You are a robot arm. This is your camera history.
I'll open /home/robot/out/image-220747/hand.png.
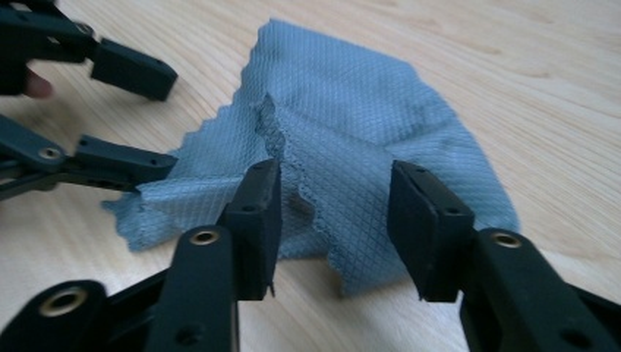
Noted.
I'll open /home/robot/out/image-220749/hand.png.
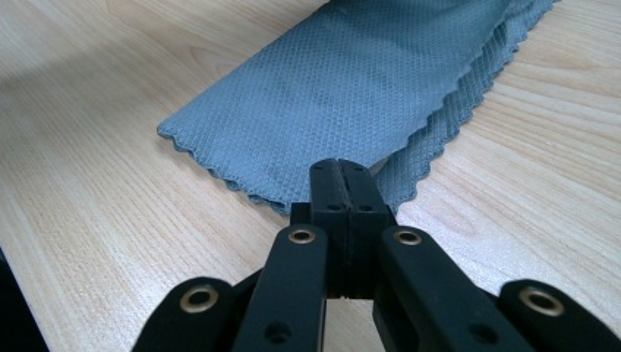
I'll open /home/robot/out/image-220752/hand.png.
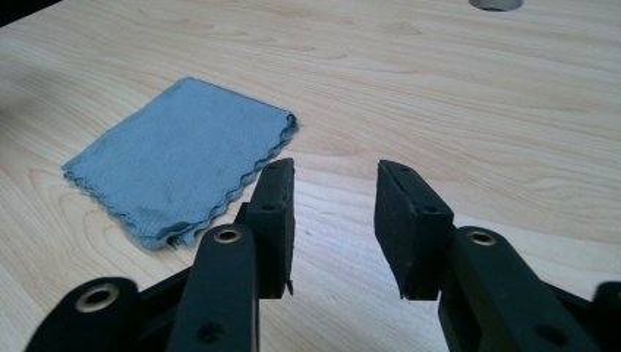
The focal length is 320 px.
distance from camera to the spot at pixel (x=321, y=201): 18.5 cm.
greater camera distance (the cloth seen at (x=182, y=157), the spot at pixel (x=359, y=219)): The cloth seen at (x=182, y=157).
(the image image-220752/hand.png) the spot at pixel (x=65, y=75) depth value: 31.8 cm.
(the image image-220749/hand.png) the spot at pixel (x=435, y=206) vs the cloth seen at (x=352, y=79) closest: The spot at pixel (x=435, y=206).
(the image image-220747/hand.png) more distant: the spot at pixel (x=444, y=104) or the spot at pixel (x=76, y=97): The spot at pixel (x=76, y=97).
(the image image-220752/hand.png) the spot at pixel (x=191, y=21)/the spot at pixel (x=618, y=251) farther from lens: The spot at pixel (x=191, y=21).
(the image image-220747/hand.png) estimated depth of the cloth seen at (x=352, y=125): 16.2 cm.
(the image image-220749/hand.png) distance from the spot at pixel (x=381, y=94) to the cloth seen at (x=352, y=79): 1.9 cm.
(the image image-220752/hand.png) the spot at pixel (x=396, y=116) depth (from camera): 22.5 cm.
